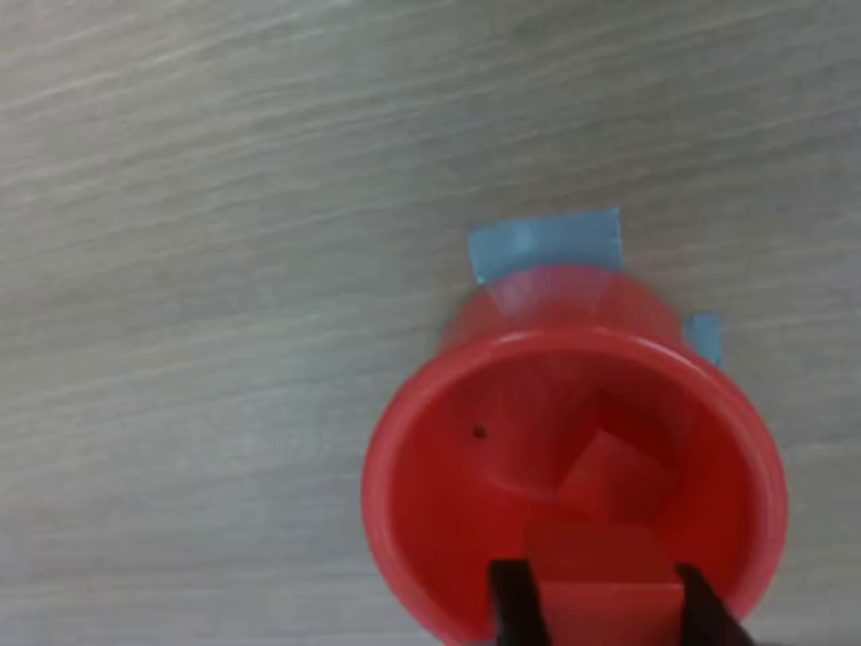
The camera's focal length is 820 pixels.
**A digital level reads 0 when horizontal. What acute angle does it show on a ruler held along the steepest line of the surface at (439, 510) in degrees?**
88°

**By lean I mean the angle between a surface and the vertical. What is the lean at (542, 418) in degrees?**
86°

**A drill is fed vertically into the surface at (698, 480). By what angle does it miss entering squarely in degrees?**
82°

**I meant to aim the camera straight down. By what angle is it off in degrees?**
23°

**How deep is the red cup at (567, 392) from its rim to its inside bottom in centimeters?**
7.1 cm

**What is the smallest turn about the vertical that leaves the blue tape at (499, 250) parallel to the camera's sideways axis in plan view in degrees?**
9°

